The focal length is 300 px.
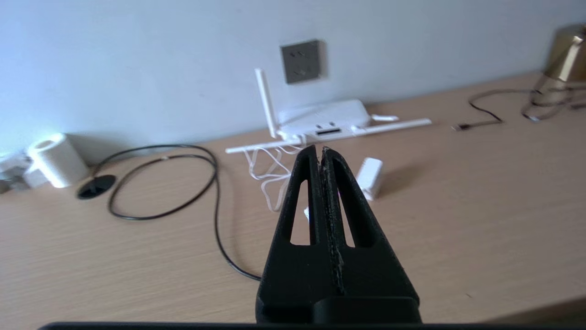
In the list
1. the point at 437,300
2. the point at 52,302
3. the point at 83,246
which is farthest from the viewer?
the point at 83,246

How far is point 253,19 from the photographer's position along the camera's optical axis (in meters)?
0.636

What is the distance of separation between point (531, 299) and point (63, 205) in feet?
2.812

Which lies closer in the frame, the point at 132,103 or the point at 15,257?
the point at 15,257

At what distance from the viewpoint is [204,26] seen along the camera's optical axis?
62.9 centimetres

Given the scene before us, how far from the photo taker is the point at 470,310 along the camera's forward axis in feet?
1.166

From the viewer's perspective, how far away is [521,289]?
1.200 ft

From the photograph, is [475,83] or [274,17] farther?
[475,83]

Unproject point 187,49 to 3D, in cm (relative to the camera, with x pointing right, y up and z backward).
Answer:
(-23.3, 26.5, -65.0)

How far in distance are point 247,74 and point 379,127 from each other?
0.330 m

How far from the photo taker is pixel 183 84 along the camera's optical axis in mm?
691

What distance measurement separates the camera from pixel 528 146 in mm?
573

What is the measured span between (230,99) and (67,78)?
1.161 ft

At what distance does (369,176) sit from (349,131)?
195 mm

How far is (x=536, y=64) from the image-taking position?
31.66 inches

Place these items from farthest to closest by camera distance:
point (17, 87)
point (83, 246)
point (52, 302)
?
point (17, 87), point (83, 246), point (52, 302)

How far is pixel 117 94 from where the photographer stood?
0.679 metres

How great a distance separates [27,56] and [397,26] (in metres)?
0.803

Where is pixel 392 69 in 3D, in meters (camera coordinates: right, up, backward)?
(0.251, 0.255, -0.751)

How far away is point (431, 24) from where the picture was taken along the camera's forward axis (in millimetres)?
700

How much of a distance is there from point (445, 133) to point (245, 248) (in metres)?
0.487

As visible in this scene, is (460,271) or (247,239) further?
(247,239)

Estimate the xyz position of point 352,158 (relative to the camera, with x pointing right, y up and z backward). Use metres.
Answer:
(0.122, 0.023, -0.616)
